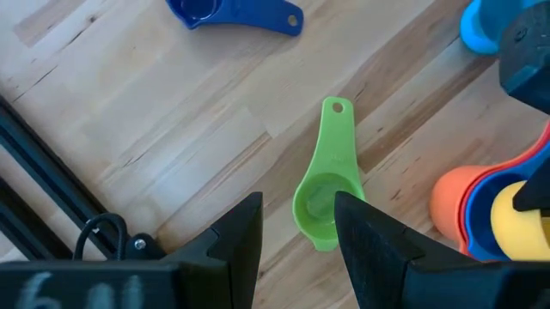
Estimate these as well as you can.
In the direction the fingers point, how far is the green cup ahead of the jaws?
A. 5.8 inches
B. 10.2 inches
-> A.
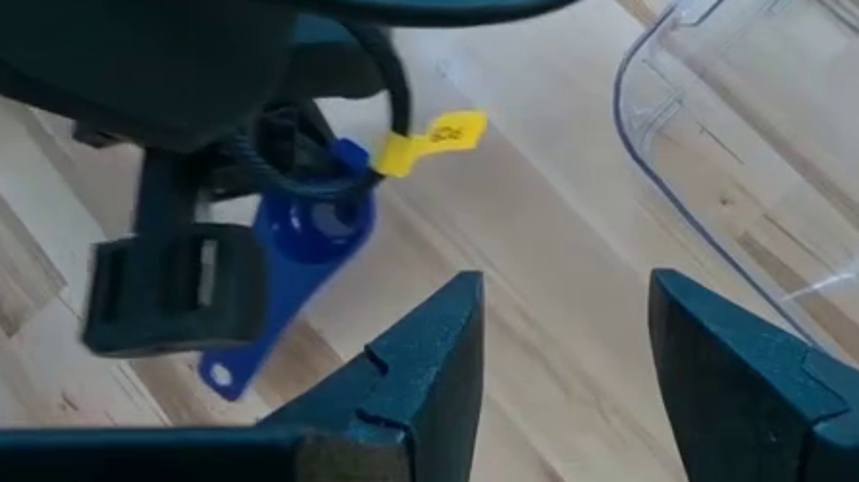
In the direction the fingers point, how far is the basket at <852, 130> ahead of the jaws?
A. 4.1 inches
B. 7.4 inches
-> B.
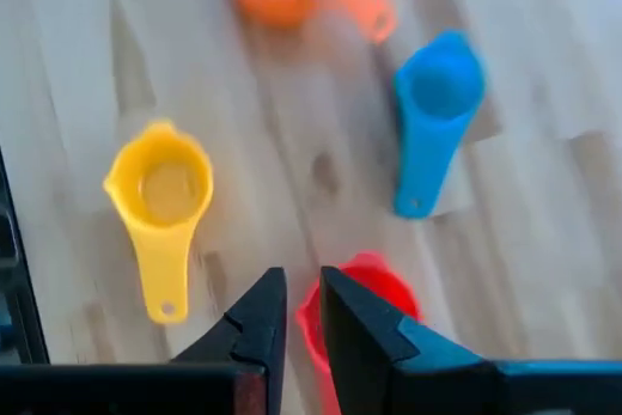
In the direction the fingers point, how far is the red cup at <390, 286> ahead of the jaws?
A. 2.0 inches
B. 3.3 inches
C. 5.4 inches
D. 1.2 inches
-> C.
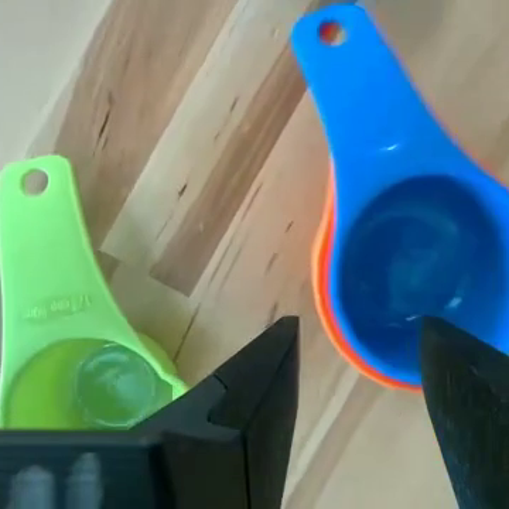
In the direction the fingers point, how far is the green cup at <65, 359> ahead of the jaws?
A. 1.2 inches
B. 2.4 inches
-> B.
